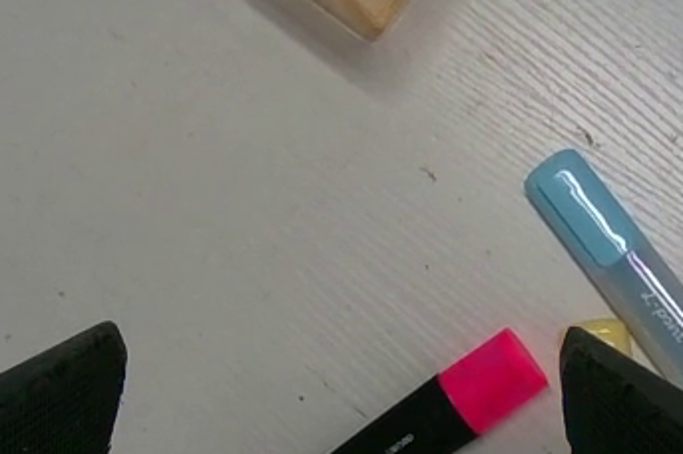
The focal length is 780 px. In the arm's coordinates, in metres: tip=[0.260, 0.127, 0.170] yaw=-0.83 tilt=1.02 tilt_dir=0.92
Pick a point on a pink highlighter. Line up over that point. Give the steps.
Pink highlighter: at (462, 403)
Going straight down, the gripper lands at: (471, 341)
Offset right in the picture ≈ 0.000 m
Offset up in the picture ≈ -0.023 m
Picture right, in the arm's axes = (cos(yaw), sin(yaw)) = (cos(-0.83), sin(-0.83)) = (0.675, -0.738)
Picture up, in the arm's axes = (-sin(yaw), cos(yaw)) = (0.738, 0.675)
Move = offset right · picture right + offset up · picture up = 0.000 · (0.675, -0.738) + (-0.023) · (0.738, 0.675) = (-0.017, -0.016) m
New position = tip + move = (0.260, 0.127) + (-0.017, -0.016) = (0.243, 0.111) m
Length of the move = √((-0.017)² + (-0.016)²) = 0.023 m
Already lined up (within 0.02 m)? 0.023 ≥ 0.02, so no
